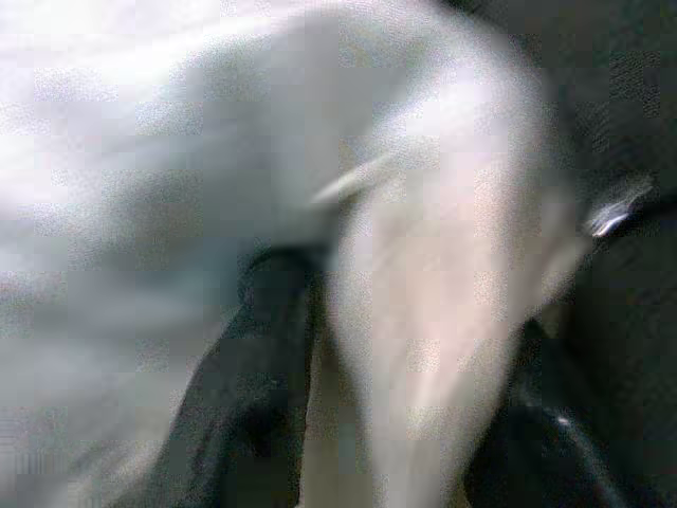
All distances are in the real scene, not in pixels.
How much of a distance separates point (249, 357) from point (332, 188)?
0.03 metres

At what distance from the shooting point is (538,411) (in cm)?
5.5

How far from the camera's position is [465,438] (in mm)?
60

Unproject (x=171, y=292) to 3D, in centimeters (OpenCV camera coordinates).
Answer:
(-3.2, 0.8, 8.1)

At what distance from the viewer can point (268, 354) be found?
0.06 meters

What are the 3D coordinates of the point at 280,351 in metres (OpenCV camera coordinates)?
(-0.009, 0.015, 0.064)

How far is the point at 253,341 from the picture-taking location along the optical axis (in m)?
0.07

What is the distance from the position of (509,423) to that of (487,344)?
0.034 ft

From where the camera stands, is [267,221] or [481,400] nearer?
[481,400]

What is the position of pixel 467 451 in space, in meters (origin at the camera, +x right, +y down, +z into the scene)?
(0.018, 0.028, 0.060)

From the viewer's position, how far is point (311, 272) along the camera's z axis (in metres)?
0.08

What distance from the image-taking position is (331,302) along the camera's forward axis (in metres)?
0.08

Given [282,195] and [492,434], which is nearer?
[492,434]

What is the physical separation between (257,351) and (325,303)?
0.02m

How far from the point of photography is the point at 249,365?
6.1 cm

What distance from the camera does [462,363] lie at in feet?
0.20

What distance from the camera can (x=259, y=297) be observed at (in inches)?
2.86

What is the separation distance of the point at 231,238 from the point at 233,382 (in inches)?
1.15

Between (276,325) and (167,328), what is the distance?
1.07 inches

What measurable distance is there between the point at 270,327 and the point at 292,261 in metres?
0.01
